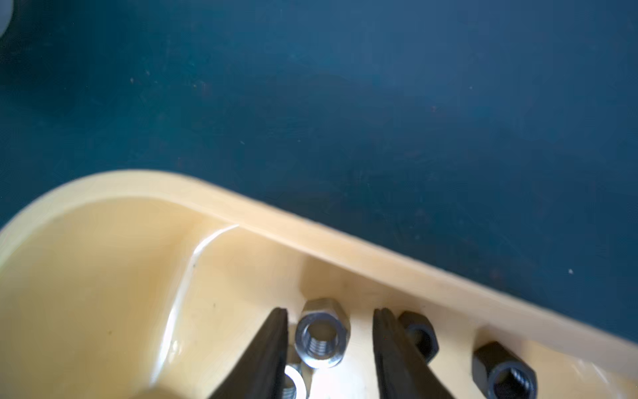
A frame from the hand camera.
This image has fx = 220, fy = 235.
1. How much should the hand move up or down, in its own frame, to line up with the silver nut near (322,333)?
13 mm down
